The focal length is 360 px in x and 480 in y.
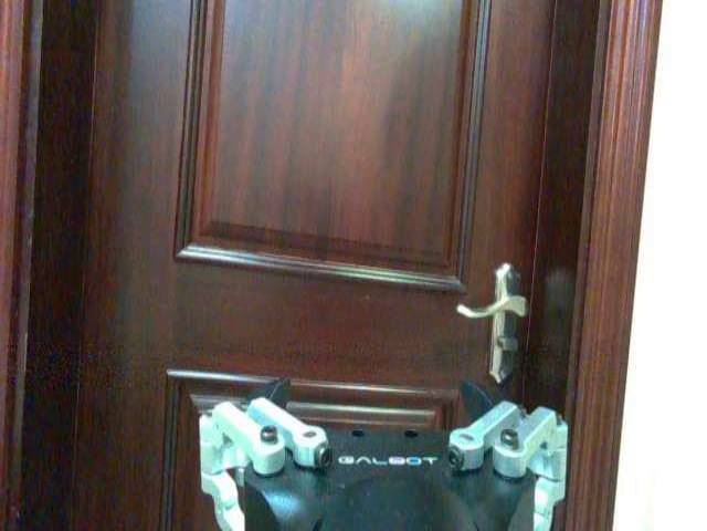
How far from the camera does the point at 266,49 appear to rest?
1.724ft

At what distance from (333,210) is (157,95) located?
0.897ft

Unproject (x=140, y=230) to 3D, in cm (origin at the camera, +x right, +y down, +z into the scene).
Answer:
(-30.5, -4.1, 49.8)

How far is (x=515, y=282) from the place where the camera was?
0.569 m

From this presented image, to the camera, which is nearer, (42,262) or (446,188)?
(42,262)

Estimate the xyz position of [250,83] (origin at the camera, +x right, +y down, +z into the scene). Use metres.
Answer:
(-0.159, -0.204, 0.522)

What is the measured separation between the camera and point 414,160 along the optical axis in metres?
0.557

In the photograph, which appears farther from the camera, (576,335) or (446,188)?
(446,188)

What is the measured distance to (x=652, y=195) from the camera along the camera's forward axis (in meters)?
0.516

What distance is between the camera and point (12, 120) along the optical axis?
384 mm

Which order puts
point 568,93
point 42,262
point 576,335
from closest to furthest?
point 42,262
point 576,335
point 568,93

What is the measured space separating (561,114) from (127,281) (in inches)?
26.12

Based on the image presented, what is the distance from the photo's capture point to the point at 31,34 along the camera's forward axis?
0.391m

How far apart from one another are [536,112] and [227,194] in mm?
497

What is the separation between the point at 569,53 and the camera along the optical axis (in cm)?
54.5

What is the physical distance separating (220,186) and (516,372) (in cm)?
50.4

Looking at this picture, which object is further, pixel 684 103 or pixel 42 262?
pixel 684 103

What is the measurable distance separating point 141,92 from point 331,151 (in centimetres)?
27.0

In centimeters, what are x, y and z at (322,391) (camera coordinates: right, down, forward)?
(-5.6, 13.5, 53.6)

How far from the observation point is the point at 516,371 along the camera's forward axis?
577 millimetres

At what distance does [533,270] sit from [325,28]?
43.1 cm

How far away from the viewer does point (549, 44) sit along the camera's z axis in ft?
1.915

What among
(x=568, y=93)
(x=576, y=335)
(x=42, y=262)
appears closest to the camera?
(x=42, y=262)
